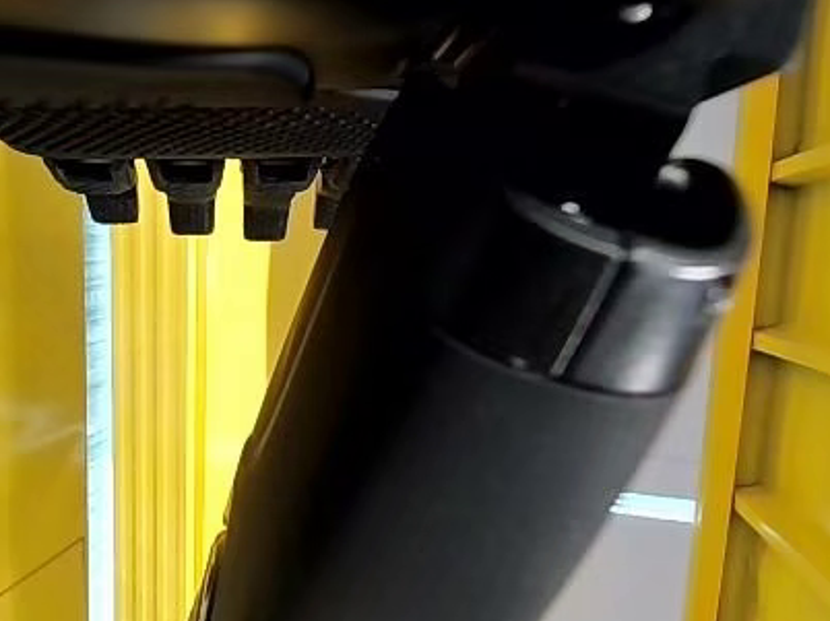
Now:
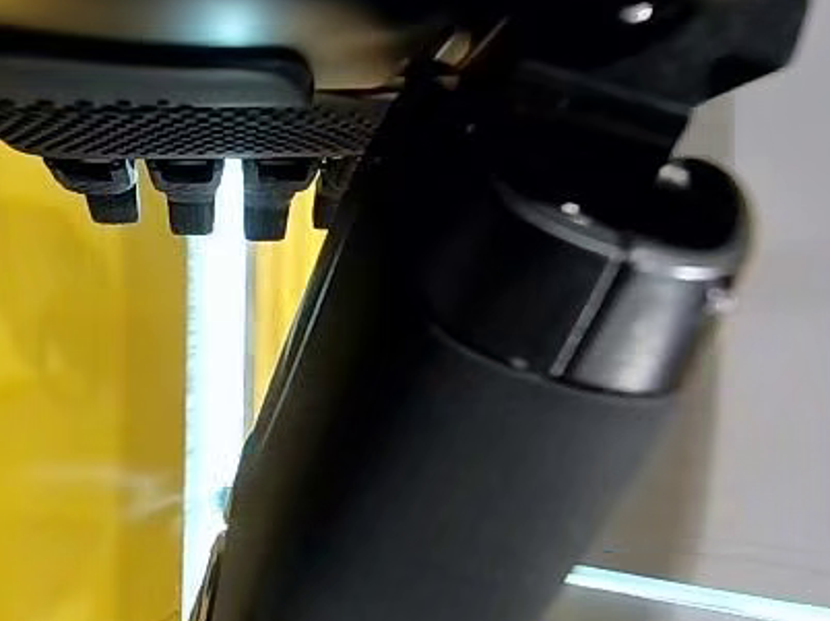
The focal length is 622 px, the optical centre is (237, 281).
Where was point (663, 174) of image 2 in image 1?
on the gripper
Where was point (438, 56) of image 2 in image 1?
on the gripper
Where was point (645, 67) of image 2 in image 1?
on the gripper
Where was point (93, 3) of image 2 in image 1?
on the gripper
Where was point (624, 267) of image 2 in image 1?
on the gripper
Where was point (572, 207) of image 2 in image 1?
on the gripper
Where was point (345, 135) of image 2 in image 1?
on the gripper
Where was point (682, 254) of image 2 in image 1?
on the gripper
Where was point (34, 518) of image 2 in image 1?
out of view
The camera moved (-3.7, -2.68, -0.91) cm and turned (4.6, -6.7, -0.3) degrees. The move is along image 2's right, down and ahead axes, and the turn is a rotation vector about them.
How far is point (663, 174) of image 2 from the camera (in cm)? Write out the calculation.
In image 1: it moves with the camera, so can't triangulate
Depth ≈ 6.4 cm
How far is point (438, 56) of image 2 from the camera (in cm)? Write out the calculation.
In image 1: it moves with the camera, so can't triangulate
Depth ≈ 6.5 cm
